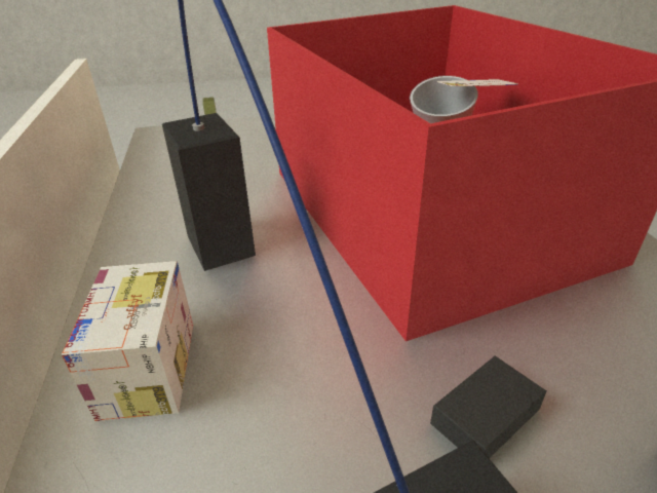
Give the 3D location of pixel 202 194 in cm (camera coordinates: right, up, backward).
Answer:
(-13.7, 5.6, -51.3)

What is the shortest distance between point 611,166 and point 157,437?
18.42 inches

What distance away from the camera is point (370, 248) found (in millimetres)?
498

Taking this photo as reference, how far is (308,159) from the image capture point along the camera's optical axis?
0.616m

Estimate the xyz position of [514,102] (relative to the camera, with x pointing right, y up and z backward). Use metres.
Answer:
(0.256, 0.198, -0.664)

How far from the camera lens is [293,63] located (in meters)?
0.581

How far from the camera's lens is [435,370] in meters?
0.442

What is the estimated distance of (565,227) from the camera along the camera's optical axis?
473mm

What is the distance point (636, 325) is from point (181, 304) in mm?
449

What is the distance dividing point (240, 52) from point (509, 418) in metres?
0.322

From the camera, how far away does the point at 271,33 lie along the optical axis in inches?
24.87

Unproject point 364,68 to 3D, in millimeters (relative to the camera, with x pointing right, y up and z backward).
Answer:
(55, 271, -729)

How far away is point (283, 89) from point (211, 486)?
19.10 inches

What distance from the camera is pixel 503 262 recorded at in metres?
0.464

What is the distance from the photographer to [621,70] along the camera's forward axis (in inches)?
20.23

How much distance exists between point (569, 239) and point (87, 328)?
0.453 meters

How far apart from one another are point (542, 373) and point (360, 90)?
303mm

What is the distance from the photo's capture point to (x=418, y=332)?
47.1 cm
